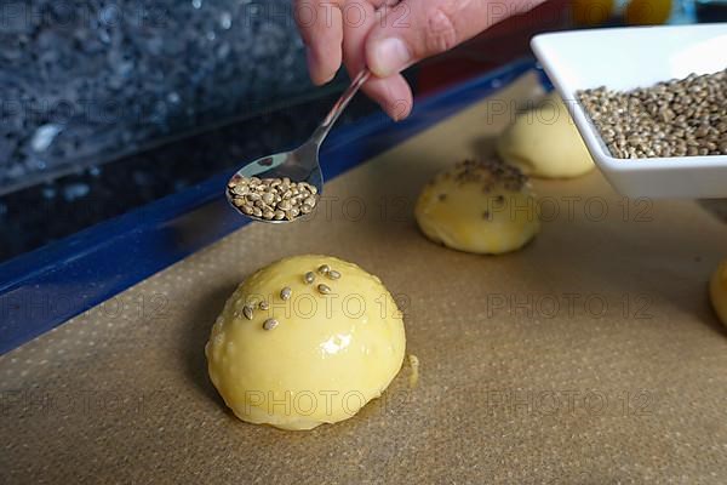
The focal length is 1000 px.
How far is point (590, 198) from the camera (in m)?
0.454
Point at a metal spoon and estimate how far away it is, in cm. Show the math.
Pixel: (298, 157)
Opposite edges: (240, 212), (370, 72)
Apparent span = √((370 − 240)² + (212 − 72)²) = 191 px
Real span ≈ 7.1 cm
Depth = focal length × real span ÷ apparent span = 1000 × 7.1 ÷ 191 = 37.2 cm
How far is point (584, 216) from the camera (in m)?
0.441
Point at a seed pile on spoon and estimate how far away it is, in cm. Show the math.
Pixel: (273, 198)
Opposite edges: (229, 193), (316, 201)
Apparent span = √((316 − 229)² + (201 − 193)²) = 87 px
Real span ≈ 3.1 cm
Depth = focal length × real span ÷ apparent span = 1000 × 3.1 ÷ 87 = 35.6 cm
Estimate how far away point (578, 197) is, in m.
0.455
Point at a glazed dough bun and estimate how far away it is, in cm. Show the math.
Pixel: (304, 343)
Opposite edges: (210, 377), (399, 312)
Apparent span = √((399 − 210)² + (377 − 312)²) = 200 px
Real span ≈ 6.7 cm
Depth = focal length × real span ÷ apparent span = 1000 × 6.7 ÷ 200 = 33.5 cm
